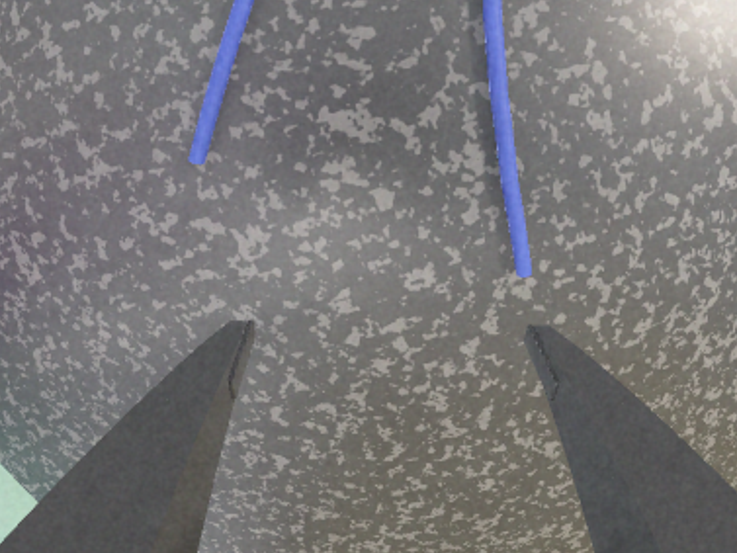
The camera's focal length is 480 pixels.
Q: Tell me the sideways offset of point (698, 45) relative to the end effector. Report lengths in inches. Round it.
A: right by 5in
Q: Would the gripper still be short of point (698, 45) after advancing 1in in the direction it points?
A: yes
Q: Give me the side offset to point (677, 395), measured from the fingertips. Report lengths in inches. Round it.
A: right by 7in
Q: Is the gap between the fingertips and point (251, 393) smaller than 6.4in?
A: yes
Q: How much further along its pointing direction must the tool tip go to reach the level of point (677, 395) in inches? Round it.
A: 2in
